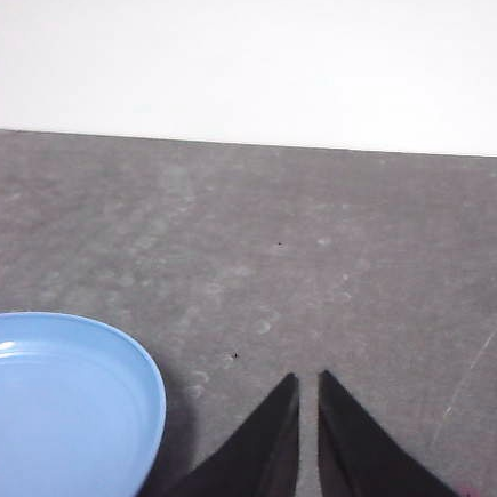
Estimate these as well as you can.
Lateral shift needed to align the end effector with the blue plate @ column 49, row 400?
From here, 0.145 m to the left.
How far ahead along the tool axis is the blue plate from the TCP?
0.141 m or so.
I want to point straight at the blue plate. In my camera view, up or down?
Down, in the camera frame.
